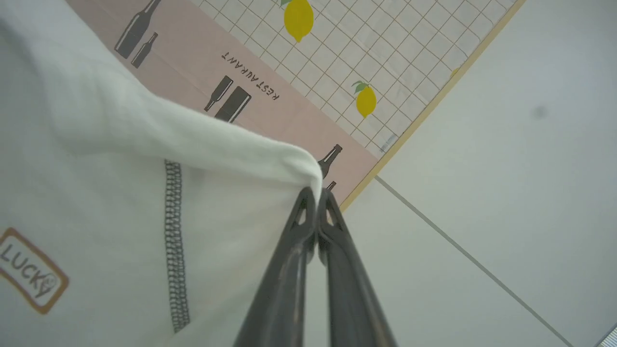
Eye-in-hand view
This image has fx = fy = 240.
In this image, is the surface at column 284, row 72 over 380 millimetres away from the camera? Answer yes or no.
yes
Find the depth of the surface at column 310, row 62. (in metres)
0.592
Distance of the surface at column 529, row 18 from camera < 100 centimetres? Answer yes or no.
yes
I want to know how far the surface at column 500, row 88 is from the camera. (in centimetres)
69.1
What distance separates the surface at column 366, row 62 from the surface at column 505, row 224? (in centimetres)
68.0
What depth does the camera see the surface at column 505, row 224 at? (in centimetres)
75.2
